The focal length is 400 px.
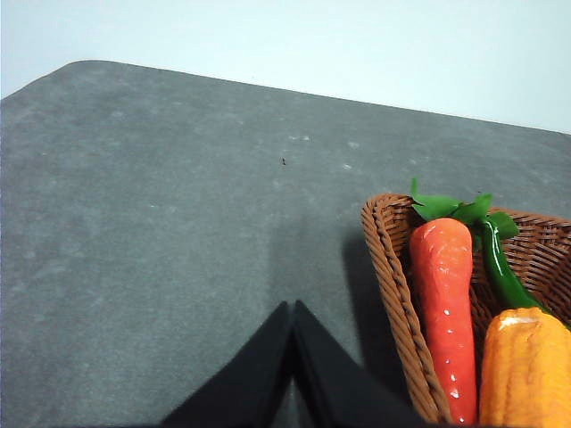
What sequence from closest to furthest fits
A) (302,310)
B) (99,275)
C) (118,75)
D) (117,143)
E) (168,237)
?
(302,310) < (99,275) < (168,237) < (117,143) < (118,75)

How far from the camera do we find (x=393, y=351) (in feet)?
0.883

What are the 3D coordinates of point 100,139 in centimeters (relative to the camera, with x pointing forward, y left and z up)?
(44.7, 21.5, 8.1)

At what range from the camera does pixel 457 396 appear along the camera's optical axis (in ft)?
0.691

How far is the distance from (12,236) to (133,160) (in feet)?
0.487

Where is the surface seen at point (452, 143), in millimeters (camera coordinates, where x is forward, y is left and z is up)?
(632, -242, 109)

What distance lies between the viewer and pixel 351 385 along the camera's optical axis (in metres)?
0.079

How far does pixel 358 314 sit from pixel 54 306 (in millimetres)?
200

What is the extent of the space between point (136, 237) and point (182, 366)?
5.00 inches

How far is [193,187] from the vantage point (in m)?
0.399

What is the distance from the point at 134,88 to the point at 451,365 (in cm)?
56.4

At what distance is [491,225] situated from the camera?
29.7cm

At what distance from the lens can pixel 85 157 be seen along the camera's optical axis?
41.0 cm

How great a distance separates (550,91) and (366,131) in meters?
0.380

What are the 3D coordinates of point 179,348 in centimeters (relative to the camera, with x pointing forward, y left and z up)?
(24.5, 7.1, -8.1)

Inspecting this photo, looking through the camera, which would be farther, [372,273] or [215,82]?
[215,82]

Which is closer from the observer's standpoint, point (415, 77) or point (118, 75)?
point (118, 75)

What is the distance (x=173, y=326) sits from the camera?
258mm

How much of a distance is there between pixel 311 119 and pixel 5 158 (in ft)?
1.281

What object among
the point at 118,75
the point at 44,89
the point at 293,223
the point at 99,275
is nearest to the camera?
the point at 99,275

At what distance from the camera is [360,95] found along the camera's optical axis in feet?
2.376

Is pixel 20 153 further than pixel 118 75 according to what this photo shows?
No

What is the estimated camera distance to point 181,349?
24.5 centimetres
